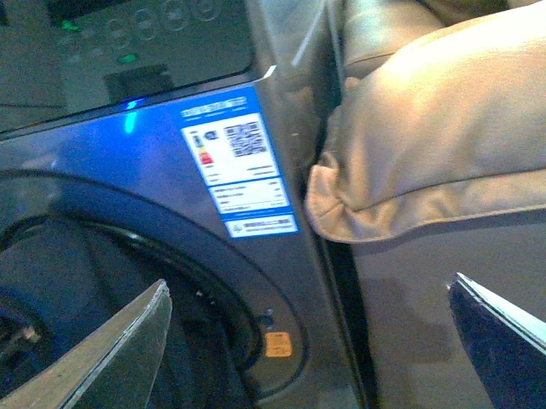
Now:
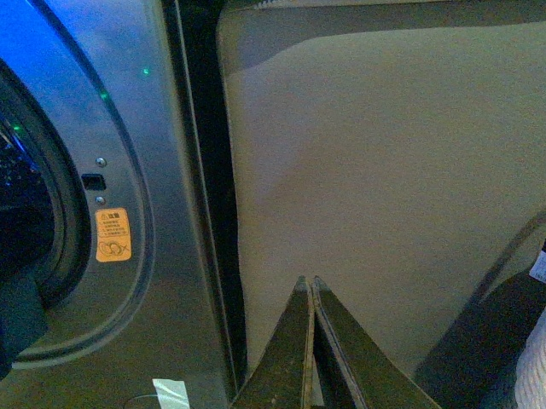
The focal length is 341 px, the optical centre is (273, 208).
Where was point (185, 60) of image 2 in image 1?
[327, 257]
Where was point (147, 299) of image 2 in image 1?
[304, 376]
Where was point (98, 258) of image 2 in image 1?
[267, 354]
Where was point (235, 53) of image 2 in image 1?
[362, 246]
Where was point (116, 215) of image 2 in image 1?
[281, 335]
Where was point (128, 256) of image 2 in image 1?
[289, 354]
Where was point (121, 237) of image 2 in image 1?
[284, 345]
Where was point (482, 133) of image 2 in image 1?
out of view
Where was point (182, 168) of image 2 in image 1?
[329, 315]
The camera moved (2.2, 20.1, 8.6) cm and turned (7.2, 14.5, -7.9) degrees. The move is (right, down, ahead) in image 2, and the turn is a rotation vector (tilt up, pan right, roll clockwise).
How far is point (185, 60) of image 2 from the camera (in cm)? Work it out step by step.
Same point in image 1: (327, 257)
Lens distortion: small
With the camera's turn undone = (327, 257) rotated by (-7.2, -14.5, 7.9) degrees = (230, 303)
Disparity in y = 303 − 60 = 243 px
Pixels from centre = 303 − 208 = 95 px
Depth = (focal length × move down − pixels from centre × move ahead) / disparity = (341 × 20.1 − 95 × 8.6) / 243 = (6854.1 − 817) / 243 = 6037.1 / 243 = 24.8 cm
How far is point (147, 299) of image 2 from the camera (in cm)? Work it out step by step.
Same point in image 1: (304, 376)
Lens distortion: small
With the camera's turn undone = (304, 376) rotated by (-7.2, -14.5, 7.9) degrees = (187, 434)
Disparity in y = 434 − 299 = 135 px
Pixels from centre = 434 − 208 = 226 px
Depth = (focal length × move down − pixels from centre × move ahead) / disparity = (341 × 20.1 − 226 × 8.6) / 135 = (6854.1 − 1943.6) / 135 = 4910.5 / 135 = 36.4 cm
